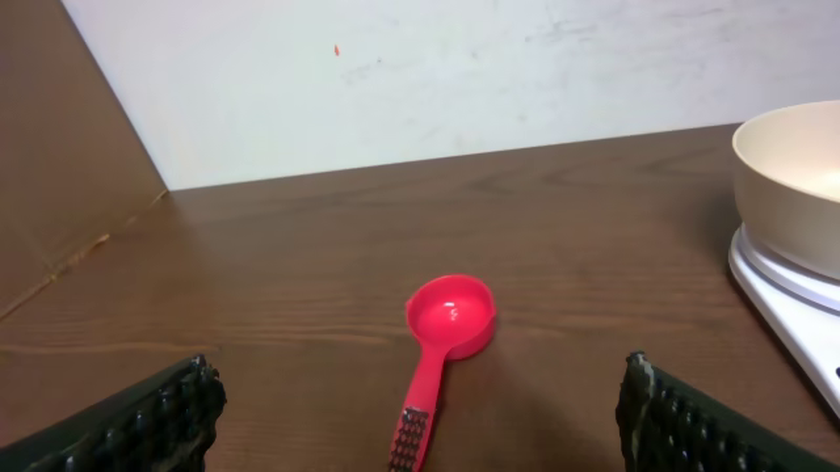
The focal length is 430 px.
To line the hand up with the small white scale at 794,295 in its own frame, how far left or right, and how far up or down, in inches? right 9.3 inches, then down 3.1 inches
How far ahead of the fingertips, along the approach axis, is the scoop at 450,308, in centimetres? 20.3 centimetres
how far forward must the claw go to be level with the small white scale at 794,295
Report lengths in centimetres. 15.4 centimetres
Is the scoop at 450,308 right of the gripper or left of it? right
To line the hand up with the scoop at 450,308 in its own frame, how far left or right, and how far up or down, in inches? right 0.9 inches, then down 4.9 inches
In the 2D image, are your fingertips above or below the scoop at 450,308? below
